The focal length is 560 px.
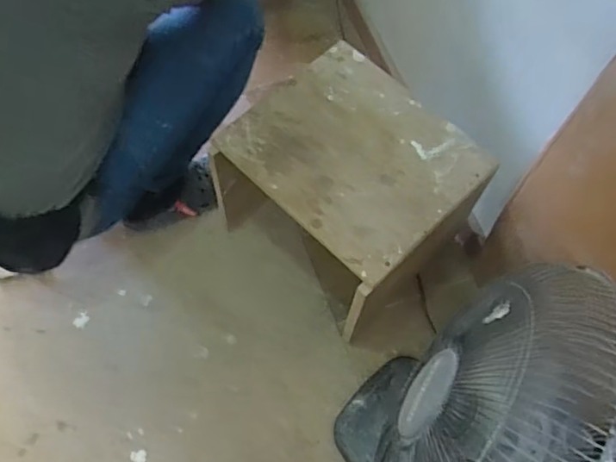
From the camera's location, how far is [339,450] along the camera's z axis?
1.004m

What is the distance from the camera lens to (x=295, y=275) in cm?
114.9

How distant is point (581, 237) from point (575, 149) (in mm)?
118

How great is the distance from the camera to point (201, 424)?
1034 mm

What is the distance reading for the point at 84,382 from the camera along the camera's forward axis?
106.5cm

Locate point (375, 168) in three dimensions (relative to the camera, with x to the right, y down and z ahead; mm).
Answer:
(104, -97, 869)

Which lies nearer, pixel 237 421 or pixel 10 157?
pixel 10 157

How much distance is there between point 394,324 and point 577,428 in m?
0.656

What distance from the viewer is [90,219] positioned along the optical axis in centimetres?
90.7

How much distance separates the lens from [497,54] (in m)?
0.918

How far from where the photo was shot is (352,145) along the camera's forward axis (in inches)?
34.95

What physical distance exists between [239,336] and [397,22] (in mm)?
737

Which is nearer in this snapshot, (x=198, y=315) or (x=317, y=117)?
(x=317, y=117)

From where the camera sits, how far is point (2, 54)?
675 mm

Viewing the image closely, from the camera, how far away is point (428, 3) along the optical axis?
1.072 m

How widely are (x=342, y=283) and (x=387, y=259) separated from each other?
311 mm

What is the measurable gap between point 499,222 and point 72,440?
85.2 cm

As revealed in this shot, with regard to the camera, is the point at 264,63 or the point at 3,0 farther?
the point at 264,63

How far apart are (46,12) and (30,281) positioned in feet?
2.096

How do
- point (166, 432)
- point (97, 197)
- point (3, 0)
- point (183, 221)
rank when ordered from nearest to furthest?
point (3, 0) → point (97, 197) → point (166, 432) → point (183, 221)

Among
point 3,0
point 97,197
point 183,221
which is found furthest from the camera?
point 183,221

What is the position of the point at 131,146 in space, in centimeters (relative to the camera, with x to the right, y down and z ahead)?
(-27.9, -13.4, 88.3)

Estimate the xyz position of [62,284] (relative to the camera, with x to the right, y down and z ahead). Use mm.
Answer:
(-494, 108, 1125)
